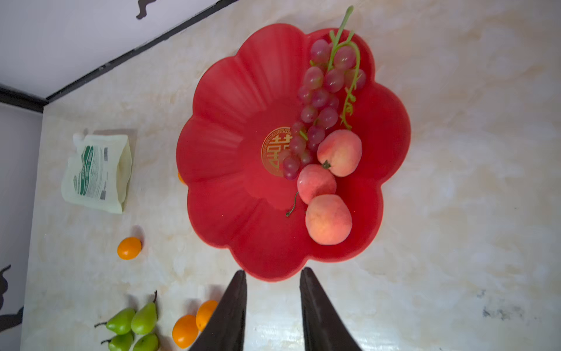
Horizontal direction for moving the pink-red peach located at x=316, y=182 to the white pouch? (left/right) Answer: Left
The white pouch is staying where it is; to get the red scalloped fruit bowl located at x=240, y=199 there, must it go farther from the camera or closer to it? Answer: Farther
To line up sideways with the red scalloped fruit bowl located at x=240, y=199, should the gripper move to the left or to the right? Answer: Left
